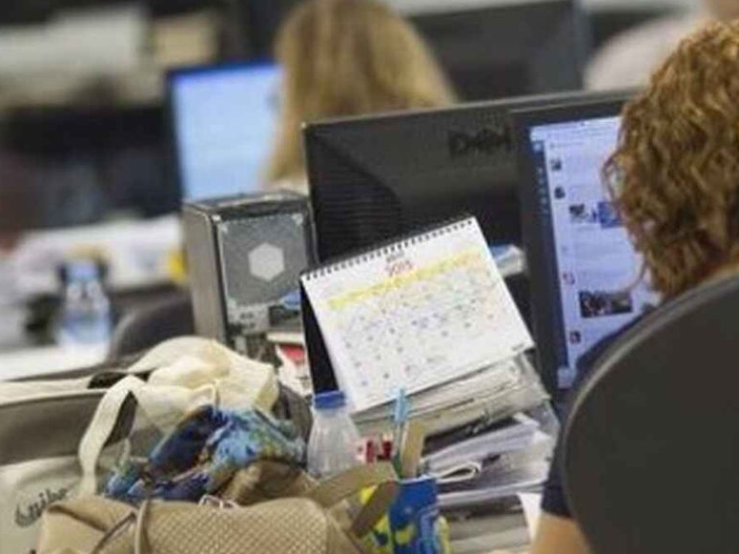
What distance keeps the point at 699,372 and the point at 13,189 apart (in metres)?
8.53

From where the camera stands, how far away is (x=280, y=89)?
882 cm

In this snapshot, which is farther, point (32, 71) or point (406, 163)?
point (32, 71)

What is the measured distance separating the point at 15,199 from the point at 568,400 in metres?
8.39

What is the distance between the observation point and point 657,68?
14.8 feet

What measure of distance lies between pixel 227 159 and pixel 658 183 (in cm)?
533

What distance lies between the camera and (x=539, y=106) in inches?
211

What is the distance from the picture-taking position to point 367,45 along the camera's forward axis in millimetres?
8326

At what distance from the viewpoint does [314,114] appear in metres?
8.31

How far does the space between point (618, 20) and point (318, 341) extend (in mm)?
7826

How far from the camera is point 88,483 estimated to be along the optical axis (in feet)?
16.6

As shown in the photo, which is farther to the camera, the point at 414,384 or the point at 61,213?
the point at 61,213

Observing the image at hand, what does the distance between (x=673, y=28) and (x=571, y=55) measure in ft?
11.1

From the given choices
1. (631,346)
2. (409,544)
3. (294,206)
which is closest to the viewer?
(631,346)

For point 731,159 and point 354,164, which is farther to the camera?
point 354,164

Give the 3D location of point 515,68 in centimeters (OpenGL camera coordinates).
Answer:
(29, 41, -884)

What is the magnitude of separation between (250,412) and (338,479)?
0.61 ft

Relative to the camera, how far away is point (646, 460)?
3.98 metres

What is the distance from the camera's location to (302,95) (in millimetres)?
8379

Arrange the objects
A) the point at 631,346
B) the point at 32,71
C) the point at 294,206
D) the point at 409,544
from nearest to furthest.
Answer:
the point at 631,346
the point at 409,544
the point at 294,206
the point at 32,71

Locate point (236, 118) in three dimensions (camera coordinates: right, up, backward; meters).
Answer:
(-0.29, 0.34, -9.71)

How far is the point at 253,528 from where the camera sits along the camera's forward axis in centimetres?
452

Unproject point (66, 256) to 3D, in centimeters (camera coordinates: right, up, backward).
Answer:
(-63, 4, -929)
